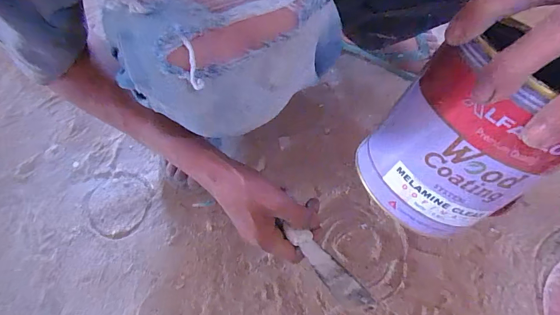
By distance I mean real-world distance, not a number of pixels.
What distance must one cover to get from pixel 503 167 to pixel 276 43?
15.7cm

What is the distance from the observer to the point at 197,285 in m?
0.521

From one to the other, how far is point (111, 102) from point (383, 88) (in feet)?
1.520

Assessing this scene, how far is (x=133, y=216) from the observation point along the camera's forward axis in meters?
0.554

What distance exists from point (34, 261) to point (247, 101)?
0.513 m

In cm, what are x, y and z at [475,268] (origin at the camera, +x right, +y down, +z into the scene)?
(29.2, 16.8, 53.8)

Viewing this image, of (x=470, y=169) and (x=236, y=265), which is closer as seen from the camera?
(x=470, y=169)

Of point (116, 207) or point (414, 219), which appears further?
point (116, 207)

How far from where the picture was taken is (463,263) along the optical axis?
1.770ft

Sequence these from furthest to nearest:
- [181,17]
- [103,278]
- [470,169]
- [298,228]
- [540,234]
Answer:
1. [540,234]
2. [103,278]
3. [298,228]
4. [470,169]
5. [181,17]

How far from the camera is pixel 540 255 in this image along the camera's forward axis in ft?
1.773

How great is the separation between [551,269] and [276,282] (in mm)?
401

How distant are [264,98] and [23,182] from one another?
1.830 ft

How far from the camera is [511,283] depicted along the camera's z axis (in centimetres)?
53.0

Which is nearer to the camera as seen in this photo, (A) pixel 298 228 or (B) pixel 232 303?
(A) pixel 298 228

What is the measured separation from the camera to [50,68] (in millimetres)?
309

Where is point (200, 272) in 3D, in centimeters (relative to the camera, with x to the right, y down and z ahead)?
(-12.7, 18.2, 52.8)

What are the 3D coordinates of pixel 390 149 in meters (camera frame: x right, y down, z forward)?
(0.083, -0.005, 0.272)

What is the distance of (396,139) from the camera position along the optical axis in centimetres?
27.2

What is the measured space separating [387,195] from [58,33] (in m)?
0.312

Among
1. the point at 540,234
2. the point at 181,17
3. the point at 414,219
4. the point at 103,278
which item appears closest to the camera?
the point at 181,17

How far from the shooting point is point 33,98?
605mm

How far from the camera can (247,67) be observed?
0.597ft
